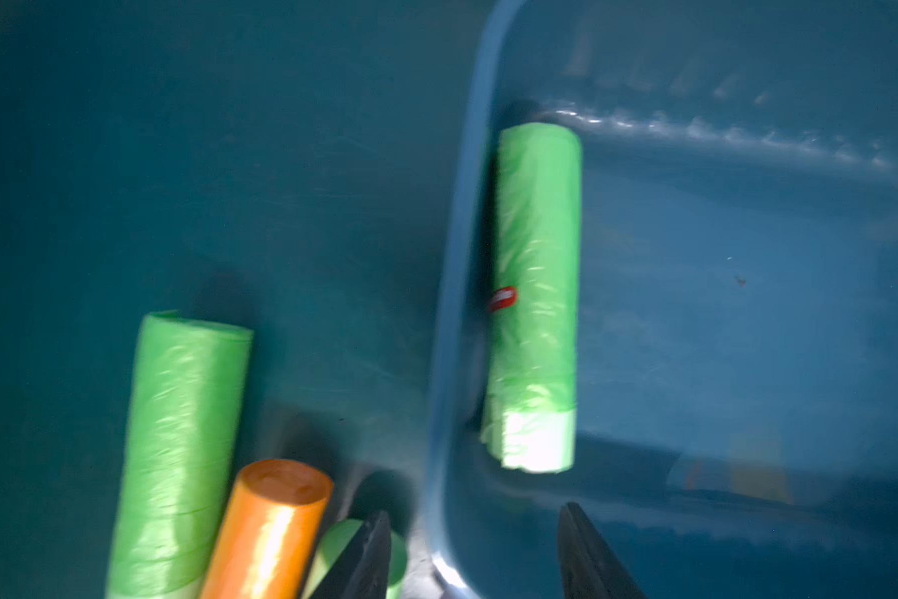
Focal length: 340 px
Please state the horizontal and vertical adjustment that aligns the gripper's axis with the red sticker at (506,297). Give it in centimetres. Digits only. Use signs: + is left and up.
-1.7, +2.8
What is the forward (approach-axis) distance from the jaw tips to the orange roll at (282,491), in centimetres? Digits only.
5.0
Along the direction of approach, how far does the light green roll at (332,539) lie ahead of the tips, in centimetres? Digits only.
4.6
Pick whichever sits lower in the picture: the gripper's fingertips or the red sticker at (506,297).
the gripper's fingertips
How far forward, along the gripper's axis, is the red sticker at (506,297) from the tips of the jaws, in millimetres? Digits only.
80
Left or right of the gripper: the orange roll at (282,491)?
left
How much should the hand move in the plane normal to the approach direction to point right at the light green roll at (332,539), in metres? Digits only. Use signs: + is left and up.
+0.070, -0.085
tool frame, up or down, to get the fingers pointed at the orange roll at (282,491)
down
